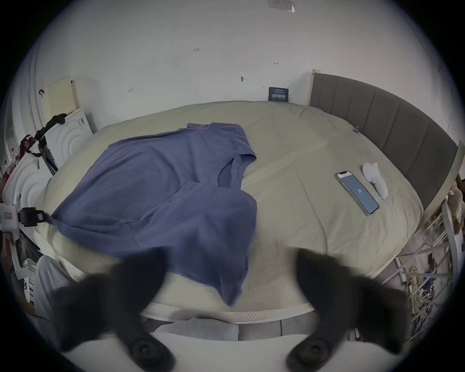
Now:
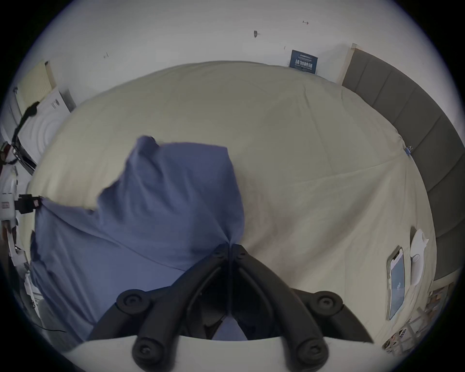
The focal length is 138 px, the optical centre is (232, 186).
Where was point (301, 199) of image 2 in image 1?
[264, 148]
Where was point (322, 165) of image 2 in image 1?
[276, 139]
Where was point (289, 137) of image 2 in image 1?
[259, 132]
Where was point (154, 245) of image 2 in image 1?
[202, 160]
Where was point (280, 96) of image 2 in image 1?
[256, 117]
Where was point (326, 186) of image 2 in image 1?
[277, 144]
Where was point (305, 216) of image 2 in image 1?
[266, 152]
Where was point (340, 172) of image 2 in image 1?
[286, 140]
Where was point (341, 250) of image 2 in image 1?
[289, 162]
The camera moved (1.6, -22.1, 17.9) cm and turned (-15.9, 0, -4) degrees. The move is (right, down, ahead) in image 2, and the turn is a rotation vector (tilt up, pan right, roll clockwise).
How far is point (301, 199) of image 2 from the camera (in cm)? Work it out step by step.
In image 1: (264, 148)
Lens distortion: too large to triangulate
Estimated depth ≈ 15.9 cm
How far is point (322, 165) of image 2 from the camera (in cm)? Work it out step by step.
In image 1: (276, 139)
Lens distortion: too large to triangulate
Estimated depth ≈ 18.3 cm
